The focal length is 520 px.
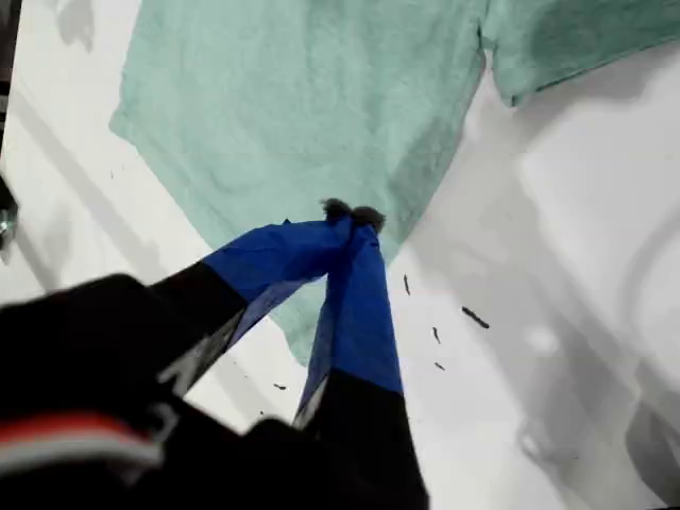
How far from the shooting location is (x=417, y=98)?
0.879 feet

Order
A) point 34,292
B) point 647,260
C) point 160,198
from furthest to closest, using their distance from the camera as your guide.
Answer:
point 34,292 → point 160,198 → point 647,260

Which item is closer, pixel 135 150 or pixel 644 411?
pixel 644 411

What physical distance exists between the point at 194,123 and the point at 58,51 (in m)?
0.208

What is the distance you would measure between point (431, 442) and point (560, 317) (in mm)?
109

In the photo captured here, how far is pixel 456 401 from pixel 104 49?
1.289 feet

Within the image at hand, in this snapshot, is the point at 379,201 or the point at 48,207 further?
the point at 48,207

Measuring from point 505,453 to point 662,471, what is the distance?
72 millimetres

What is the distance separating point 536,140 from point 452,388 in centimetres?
13.8

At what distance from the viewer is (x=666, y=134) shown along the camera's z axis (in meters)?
0.212

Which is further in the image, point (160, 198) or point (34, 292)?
point (34, 292)

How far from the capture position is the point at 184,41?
1.201 feet

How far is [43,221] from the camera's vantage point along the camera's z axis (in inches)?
21.43

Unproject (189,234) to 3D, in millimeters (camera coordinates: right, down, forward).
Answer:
(-114, -16, 405)

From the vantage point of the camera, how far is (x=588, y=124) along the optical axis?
0.749 ft

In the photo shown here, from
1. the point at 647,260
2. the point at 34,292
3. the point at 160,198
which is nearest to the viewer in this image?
the point at 647,260

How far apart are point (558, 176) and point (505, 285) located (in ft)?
0.191

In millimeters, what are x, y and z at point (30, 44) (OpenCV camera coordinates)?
(-297, -205, 509)

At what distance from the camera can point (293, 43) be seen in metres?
0.308

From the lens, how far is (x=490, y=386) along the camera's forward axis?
10.85 inches

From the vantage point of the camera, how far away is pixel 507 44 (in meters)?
0.237

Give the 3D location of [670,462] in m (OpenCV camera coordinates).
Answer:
(0.147, 0.092, 0.231)

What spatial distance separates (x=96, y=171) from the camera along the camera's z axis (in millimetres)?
471
